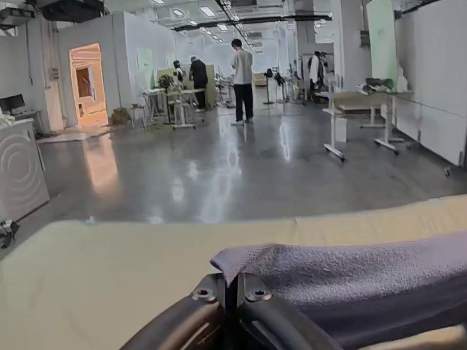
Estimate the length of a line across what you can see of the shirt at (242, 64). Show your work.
Real size ≈ 65.9 cm
Opposite edges: (242, 48), (242, 84)
Apparent size = 84 − 48 = 36 px
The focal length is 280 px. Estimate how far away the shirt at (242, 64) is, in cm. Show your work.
Depth = focal length × real size / apparent size = 280 × 65.9 / 36 = 512.6 cm
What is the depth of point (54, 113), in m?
6.250
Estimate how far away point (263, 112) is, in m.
6.144
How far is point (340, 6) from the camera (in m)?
4.883
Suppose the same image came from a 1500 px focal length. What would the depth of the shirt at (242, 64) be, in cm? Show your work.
Depth = focal length × real size / apparent size = 1500 × 65.9 / 36 = 2745.8 cm
